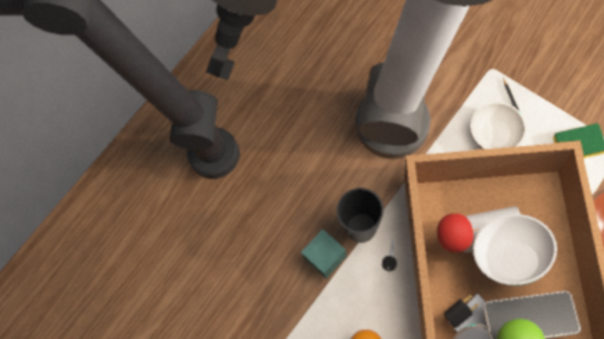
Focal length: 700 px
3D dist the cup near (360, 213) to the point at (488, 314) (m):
0.3
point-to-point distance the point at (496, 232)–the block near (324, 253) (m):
0.3
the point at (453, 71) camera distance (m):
1.4
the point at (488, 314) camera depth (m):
1.1
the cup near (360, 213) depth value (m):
1.3
